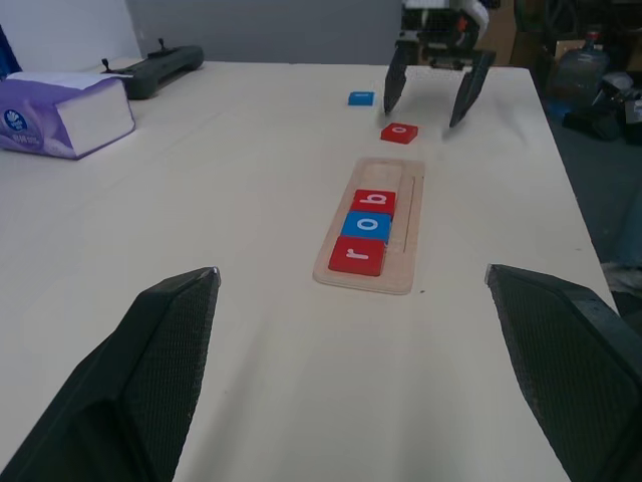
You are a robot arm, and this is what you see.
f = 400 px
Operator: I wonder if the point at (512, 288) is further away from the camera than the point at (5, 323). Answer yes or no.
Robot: No
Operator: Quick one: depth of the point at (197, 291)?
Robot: 3.5 in
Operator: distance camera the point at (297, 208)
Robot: 12.5 in
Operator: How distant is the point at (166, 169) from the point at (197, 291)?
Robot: 13.3 in
